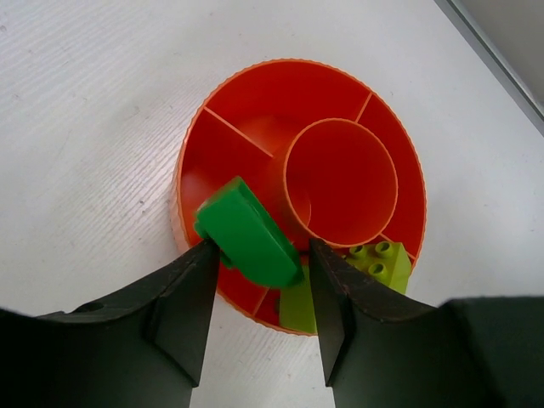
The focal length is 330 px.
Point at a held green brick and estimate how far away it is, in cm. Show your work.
Pixel: (248, 231)
Opposite edges: (212, 196), (285, 287)
Size in pixels = √((285 - 212)² + (287 - 196)²) = 117 px
Physical size ≈ 4.9 cm
Distance from the camera = focal length · physical size / size in pixels = 330 · 4.9 / 117 = 13.8 cm
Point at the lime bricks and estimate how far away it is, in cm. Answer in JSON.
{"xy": [382, 260], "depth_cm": 17.8}
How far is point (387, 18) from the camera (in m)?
0.340
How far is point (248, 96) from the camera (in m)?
0.194
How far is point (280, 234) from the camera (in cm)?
14.3
